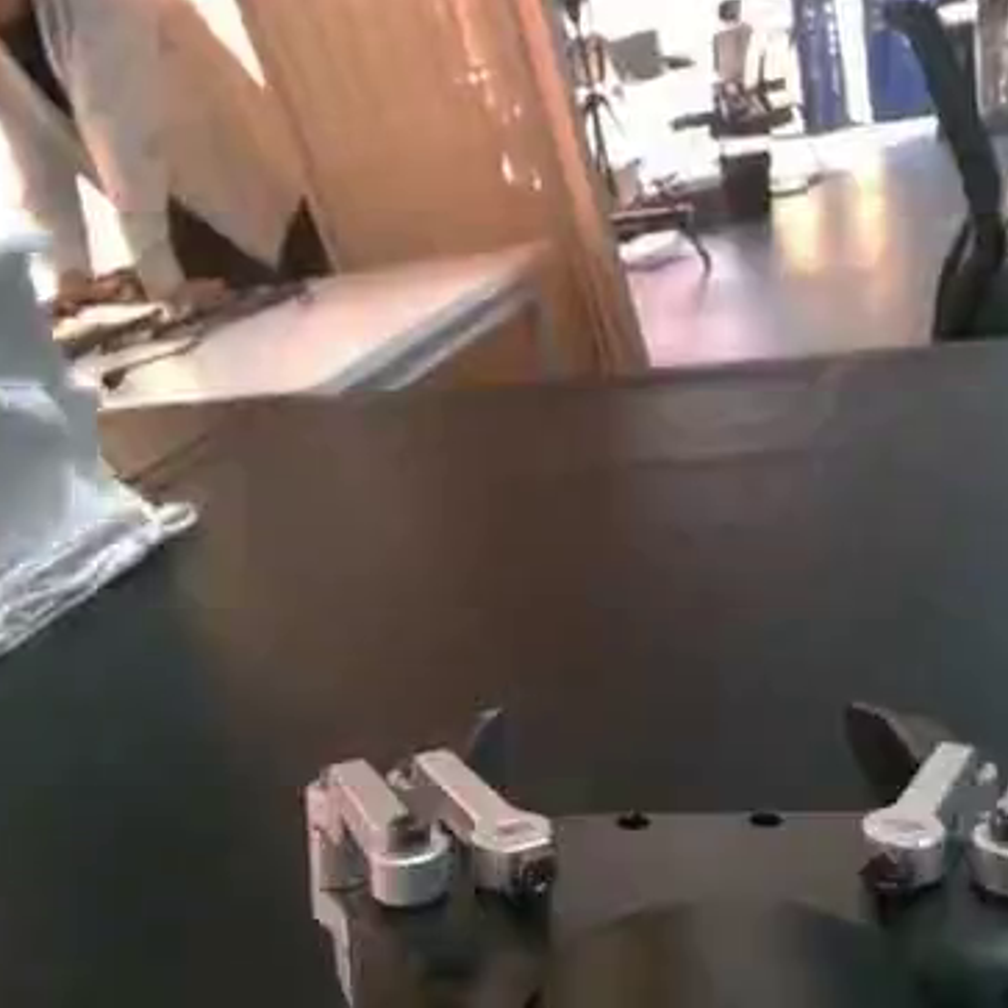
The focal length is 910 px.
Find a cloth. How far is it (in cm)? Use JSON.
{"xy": [181, 137], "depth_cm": 162.6}
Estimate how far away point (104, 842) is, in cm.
35.1
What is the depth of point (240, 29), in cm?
159.4
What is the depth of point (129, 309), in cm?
163.8
